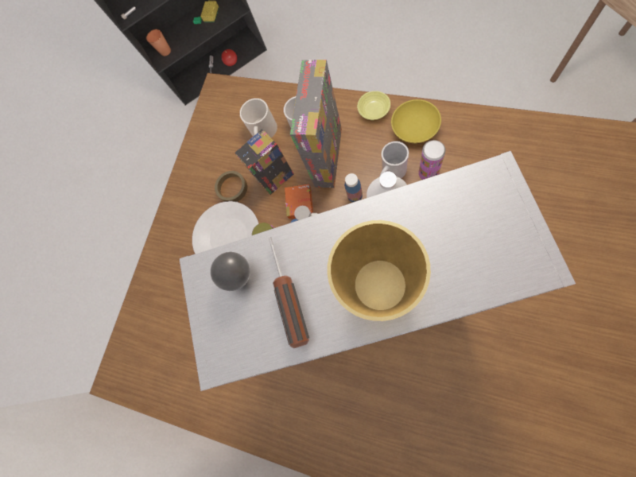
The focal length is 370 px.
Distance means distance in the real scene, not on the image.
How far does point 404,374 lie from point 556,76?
1.568 meters

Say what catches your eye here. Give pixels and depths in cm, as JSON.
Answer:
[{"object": "bowl", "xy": [374, 105], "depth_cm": 109.4}, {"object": "screwdriver", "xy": [289, 308], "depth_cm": 38.5}, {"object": "bottle", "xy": [353, 188], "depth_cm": 94.4}]

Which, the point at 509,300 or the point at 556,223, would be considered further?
the point at 556,223

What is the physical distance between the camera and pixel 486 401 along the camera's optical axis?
85.1cm

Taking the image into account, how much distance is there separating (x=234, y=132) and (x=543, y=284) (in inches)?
39.42

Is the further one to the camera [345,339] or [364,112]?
[364,112]

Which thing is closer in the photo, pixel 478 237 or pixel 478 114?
pixel 478 237

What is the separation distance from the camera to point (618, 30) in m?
1.721

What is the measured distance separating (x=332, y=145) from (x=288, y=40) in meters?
1.372

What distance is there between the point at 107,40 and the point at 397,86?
5.895 ft

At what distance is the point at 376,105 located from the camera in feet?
3.584

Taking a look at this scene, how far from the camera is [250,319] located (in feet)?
1.352

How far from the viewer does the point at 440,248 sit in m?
0.395

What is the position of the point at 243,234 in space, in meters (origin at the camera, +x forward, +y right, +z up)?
(1.061, -0.211, 0.010)

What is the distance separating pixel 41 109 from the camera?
2.241m

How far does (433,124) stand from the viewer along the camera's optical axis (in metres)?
1.035

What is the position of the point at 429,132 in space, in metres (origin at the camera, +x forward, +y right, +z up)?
(1.035, 0.310, 0.294)

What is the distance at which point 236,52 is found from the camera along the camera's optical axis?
2080 millimetres
